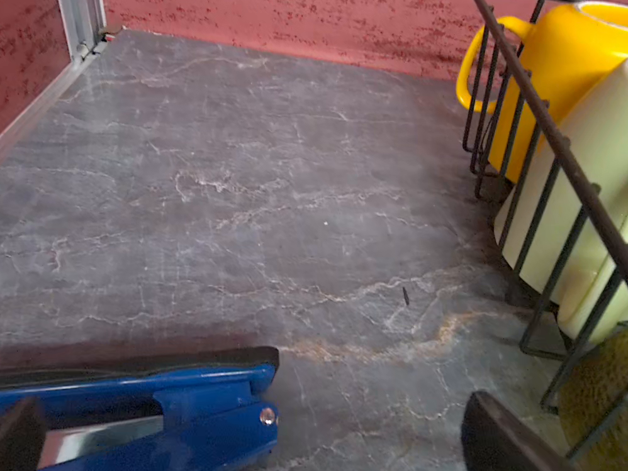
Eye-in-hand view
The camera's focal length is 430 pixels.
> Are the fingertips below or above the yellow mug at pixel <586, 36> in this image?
below
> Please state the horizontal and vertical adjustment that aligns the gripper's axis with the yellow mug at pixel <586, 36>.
right: 18.6 centimeters; up: 4.8 centimeters
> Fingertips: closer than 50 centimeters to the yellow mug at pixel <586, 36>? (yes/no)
yes
